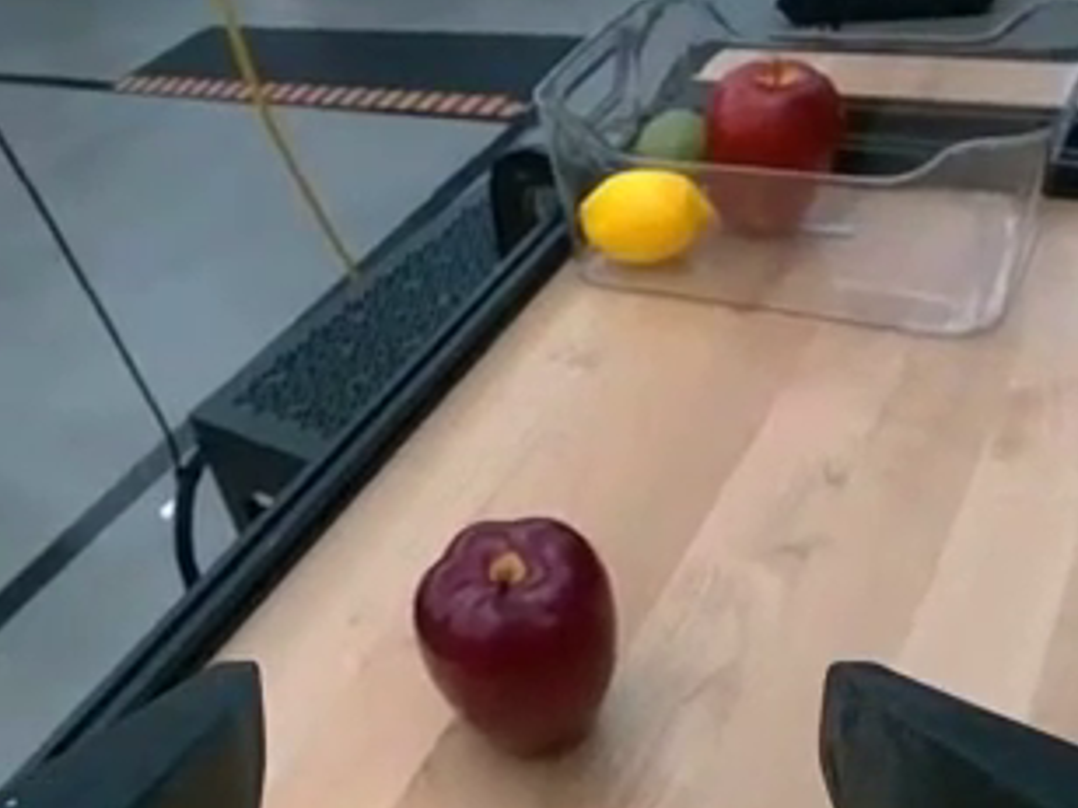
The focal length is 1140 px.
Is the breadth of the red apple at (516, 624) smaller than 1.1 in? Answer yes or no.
No
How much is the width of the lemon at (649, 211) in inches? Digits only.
1.9
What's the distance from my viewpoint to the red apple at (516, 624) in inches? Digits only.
14.5
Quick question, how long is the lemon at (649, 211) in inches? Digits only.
2.7
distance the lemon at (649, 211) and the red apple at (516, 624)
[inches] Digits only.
12.6
